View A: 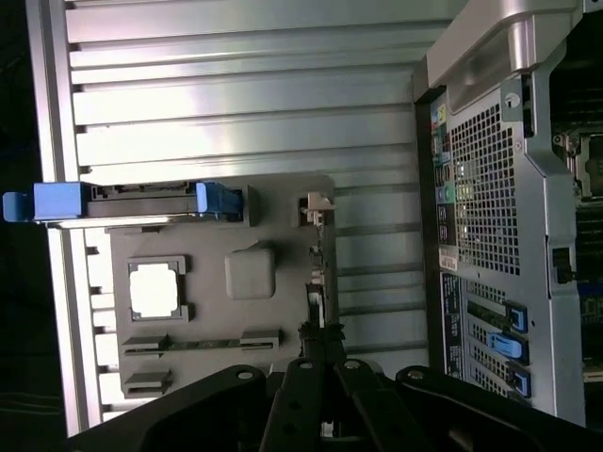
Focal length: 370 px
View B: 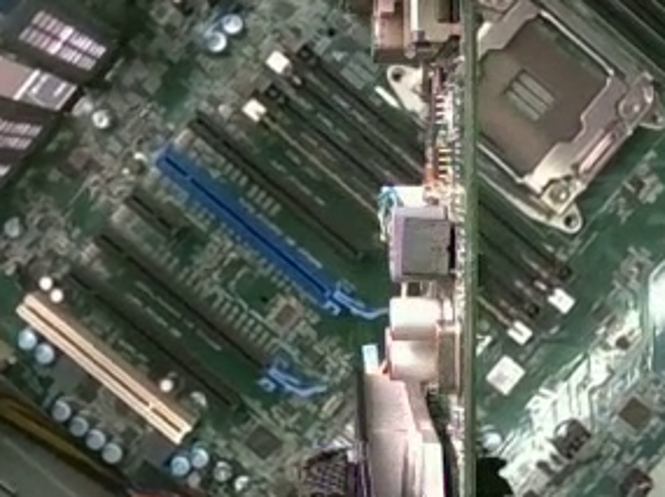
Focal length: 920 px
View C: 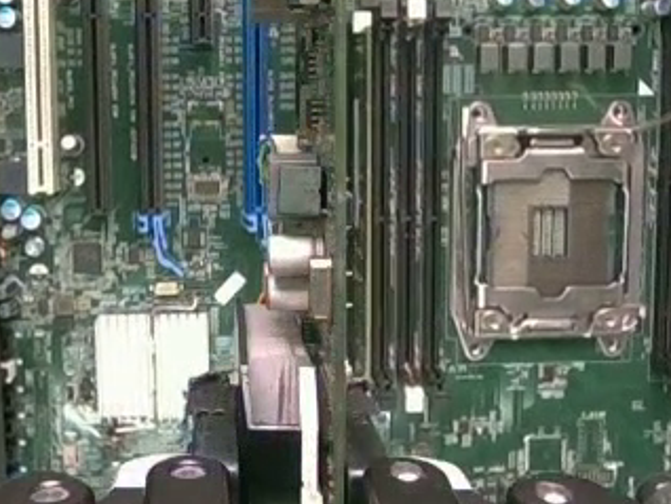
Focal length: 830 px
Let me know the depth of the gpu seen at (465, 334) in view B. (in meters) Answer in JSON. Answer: {"answer_m": 0.130}
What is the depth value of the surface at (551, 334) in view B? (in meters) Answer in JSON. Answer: {"answer_m": 0.383}
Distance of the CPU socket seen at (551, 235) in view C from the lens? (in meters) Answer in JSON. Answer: {"answer_m": 0.341}
